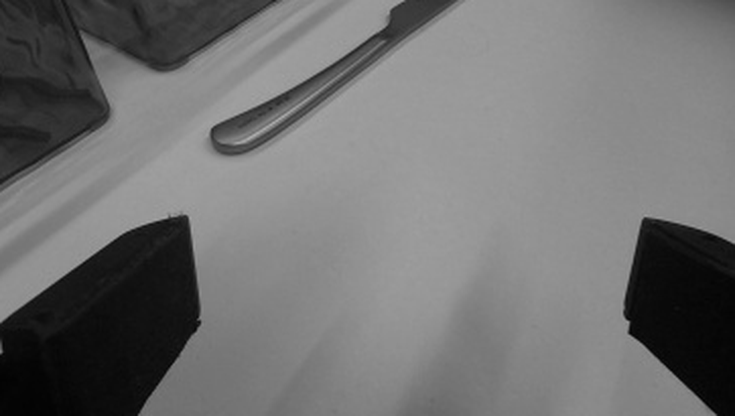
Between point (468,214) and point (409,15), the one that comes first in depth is point (468,214).
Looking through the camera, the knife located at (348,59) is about 221 millimeters away.
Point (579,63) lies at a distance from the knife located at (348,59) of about 134 millimeters.
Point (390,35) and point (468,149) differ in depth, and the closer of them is point (468,149).
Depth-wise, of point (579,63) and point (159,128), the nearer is point (159,128).
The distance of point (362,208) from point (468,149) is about 60 millimeters.
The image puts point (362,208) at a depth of 173 millimeters.
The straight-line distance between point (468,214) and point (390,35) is 118 millimeters.
